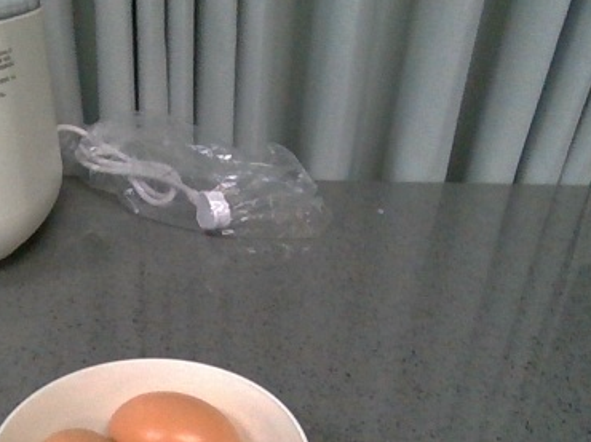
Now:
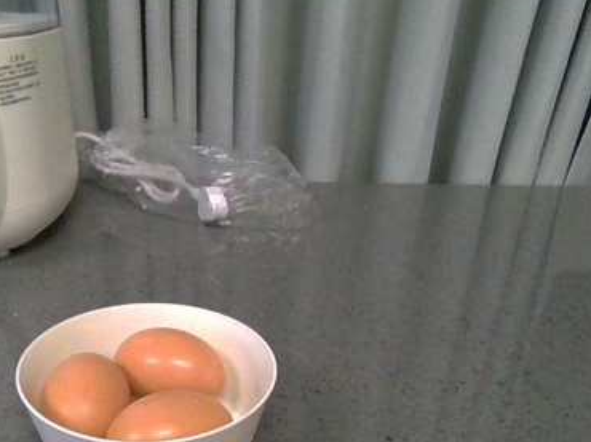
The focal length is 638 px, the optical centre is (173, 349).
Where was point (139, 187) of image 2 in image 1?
[131, 189]
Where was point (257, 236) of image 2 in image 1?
[264, 249]
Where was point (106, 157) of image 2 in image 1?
[93, 153]
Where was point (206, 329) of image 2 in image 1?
[219, 393]
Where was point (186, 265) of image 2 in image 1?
[185, 286]
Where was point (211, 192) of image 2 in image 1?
[213, 197]
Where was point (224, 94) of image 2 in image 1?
[224, 83]
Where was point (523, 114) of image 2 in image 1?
[551, 106]
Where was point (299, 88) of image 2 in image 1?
[306, 76]
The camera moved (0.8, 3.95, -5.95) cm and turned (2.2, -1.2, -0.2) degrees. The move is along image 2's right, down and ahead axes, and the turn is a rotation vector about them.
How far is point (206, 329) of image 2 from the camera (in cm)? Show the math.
Same point in image 1: (219, 393)
Lens distortion: small
Without the rotation = (219, 393) rotated by (-2.2, 1.2, 0.2) degrees = (232, 418)
Parallax in y = 418 - 329 = 89 px
Pixels from centre = 418 - 349 = 69 px
Depth = (focal length × move down - pixels from centre × move ahead) / parallax = (638 × 3.95 - 69 × (-5.95)) / 89 = (2520.1 - (-410.55)) / 89 = 2930.65 / 89 = 32.9 cm
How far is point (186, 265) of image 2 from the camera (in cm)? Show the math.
Same point in image 1: (185, 286)
Lens distortion: small
Without the rotation = (185, 286) rotated by (-2.2, 1.2, 0.2) degrees = (198, 311)
Parallax in y = 311 - 265 = 46 px
Pixels from centre = 311 - 349 = -38 px
Depth = (focal length × move down - pixels from centre × move ahead) / parallax = (638 × 3.95 - (-38) × (-5.95)) / 46 = (2520.1 - 226.1) / 46 = 2294 / 46 = 49.9 cm
